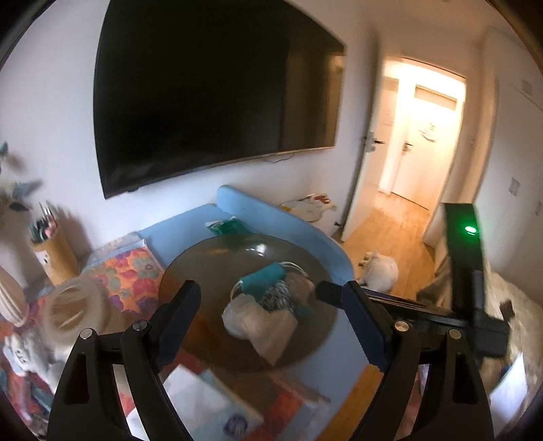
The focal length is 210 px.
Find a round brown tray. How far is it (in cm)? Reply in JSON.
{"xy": [203, 271], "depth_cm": 35.7}
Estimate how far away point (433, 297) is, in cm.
98.8
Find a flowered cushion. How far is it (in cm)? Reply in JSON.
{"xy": [129, 271], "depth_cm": 35.5}
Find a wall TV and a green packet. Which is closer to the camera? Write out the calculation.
Wall TV: pixel (210, 95), depth ≈ 37.7 cm
Green packet: pixel (230, 227), depth ≈ 53.3 cm
Depths: 37.7 < 53.3
Answer: wall TV
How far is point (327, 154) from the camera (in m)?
1.127
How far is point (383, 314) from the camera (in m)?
0.080
